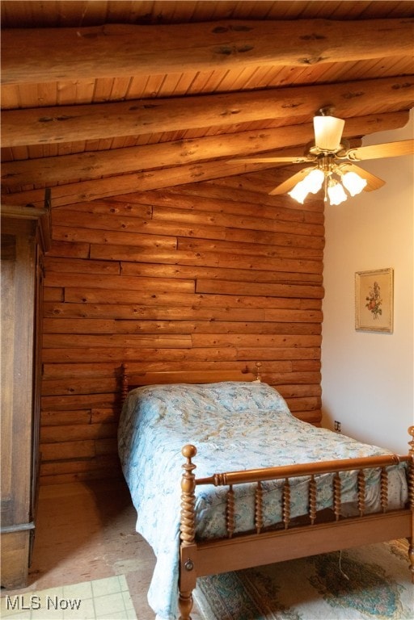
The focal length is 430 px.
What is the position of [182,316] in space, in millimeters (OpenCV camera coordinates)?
(-265, 74, 4617)

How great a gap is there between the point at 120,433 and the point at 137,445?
663 mm

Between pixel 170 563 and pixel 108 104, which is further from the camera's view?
pixel 108 104

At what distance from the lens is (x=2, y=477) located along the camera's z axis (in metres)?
2.54

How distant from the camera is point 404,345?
13.5 ft

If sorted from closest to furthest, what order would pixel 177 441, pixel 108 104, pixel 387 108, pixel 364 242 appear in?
pixel 108 104 < pixel 177 441 < pixel 387 108 < pixel 364 242

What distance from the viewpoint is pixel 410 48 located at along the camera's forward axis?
2.44m

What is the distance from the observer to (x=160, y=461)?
2.79m

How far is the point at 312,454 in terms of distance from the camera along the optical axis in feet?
9.07

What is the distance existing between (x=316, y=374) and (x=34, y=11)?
15.1 ft

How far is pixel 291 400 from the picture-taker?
5.18 metres

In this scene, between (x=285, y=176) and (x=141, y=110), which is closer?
(x=141, y=110)

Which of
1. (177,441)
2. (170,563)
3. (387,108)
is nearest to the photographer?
(170,563)

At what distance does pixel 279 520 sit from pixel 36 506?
209 centimetres

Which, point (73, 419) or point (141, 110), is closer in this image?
point (141, 110)

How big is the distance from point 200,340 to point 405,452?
2287 millimetres

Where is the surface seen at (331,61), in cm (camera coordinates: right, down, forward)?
(68, -135, 234)

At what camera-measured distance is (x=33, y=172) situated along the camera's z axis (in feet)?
9.94

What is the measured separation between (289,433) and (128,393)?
1.66 metres

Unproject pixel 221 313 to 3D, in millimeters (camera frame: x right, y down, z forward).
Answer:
(167, 41, 4809)

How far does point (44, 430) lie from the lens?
408 centimetres

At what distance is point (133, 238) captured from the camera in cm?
442

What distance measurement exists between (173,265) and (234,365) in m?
1.31
